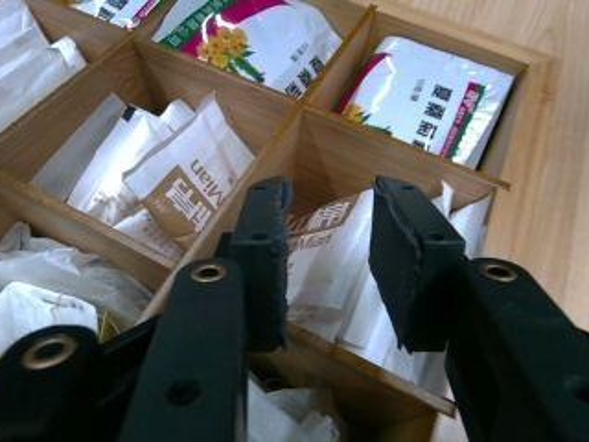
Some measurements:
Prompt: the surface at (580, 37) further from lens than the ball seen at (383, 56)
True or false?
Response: not in view

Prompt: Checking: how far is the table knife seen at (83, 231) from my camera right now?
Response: not in this picture

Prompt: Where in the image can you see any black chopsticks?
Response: not found

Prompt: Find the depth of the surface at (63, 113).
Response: 13.1 centimetres

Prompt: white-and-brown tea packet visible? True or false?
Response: true

